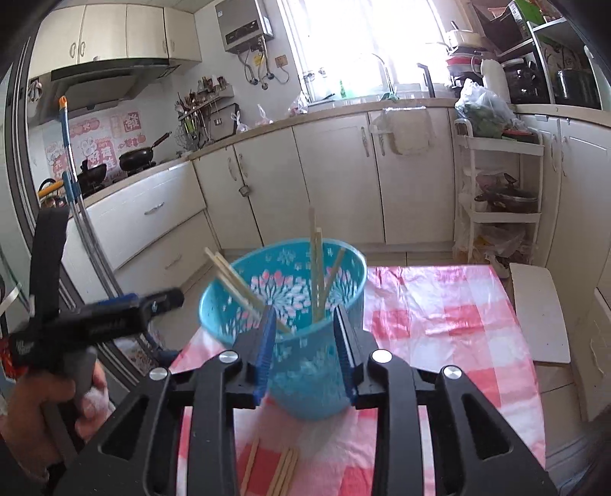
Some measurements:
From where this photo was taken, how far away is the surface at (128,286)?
92.5 centimetres
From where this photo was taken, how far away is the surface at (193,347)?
33.2 centimetres
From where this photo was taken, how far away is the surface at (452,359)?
22.2 centimetres
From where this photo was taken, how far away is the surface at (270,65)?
126.8 centimetres
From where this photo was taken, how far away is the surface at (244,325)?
21.1 centimetres
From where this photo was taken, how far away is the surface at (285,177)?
116.8 centimetres
